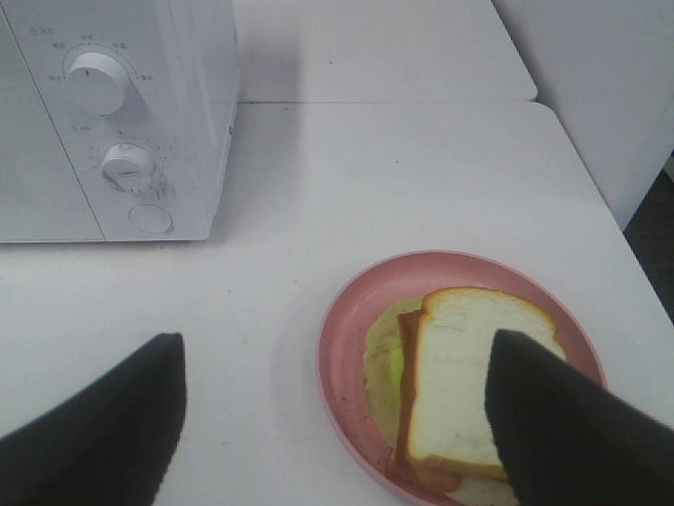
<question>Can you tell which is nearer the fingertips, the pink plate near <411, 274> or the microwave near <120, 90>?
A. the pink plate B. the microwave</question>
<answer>B.</answer>
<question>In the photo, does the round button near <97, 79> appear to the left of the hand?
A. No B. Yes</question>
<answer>B.</answer>
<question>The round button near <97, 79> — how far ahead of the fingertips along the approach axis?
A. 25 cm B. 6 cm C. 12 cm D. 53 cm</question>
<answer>A.</answer>
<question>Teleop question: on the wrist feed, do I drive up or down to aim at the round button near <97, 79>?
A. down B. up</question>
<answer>B.</answer>
